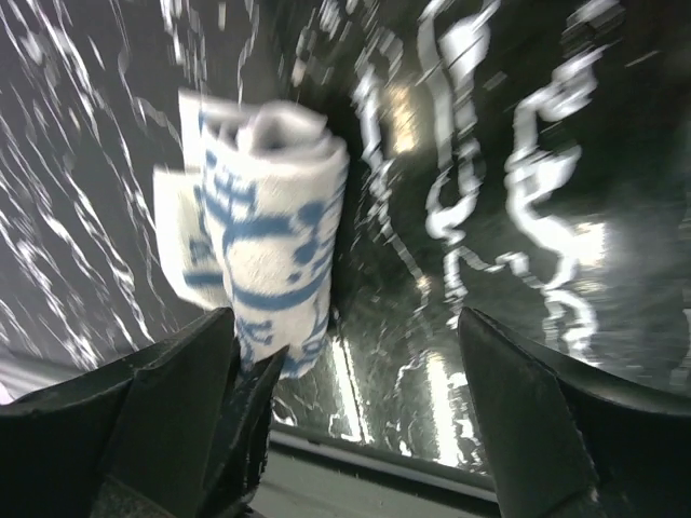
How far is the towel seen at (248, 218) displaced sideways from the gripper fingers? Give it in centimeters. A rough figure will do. left: 4 cm
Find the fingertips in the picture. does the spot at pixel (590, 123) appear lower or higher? higher
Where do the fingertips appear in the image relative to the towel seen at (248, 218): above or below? below
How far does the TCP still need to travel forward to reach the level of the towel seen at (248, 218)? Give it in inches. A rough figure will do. roughly 2 in
